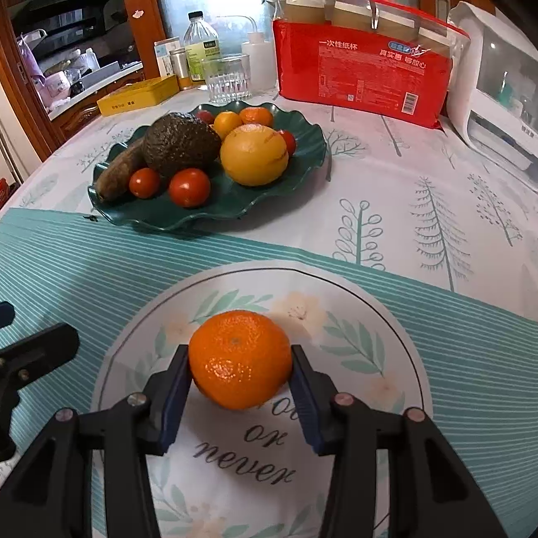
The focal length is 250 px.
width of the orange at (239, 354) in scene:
0.043 metres
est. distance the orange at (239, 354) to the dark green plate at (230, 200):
0.135 metres
